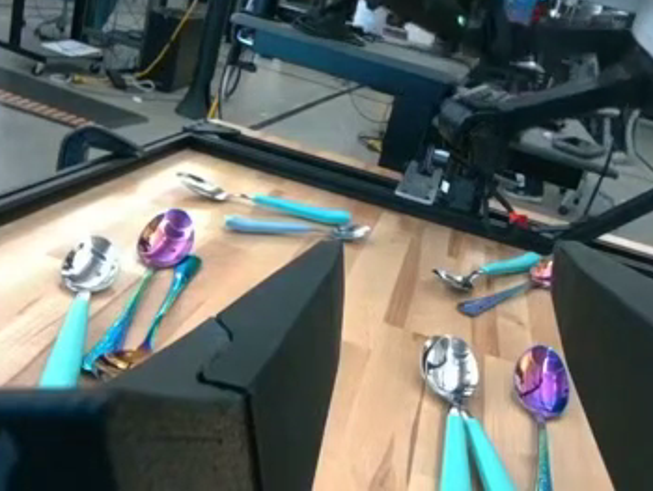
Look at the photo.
Operator: Turning the photo upside down by flipping it top to bottom, on which side would the silver spoon at <450, 372> appear, left or right?
A: right B: left
Robot: A: right
Operator: Put a dot at the midpoint of the teal handle at <60, 370> and the iridescent purple spoon at <541, 376>: is the iridescent purple spoon at <541, 376> to the dot's left or right?
A: left B: right
Robot: B: right
Operator: Which way, right or left, would the teal handle at <60, 370> travel in the picture if someone kicked it straight away from the iridescent purple spoon at <541, 376>?
A: left B: right
Robot: A: left
Operator: For the longest reach from an image edge to the silver spoon at <450, 372>, should the arm enter from the right or left edge?
A: left B: right
Robot: A: left
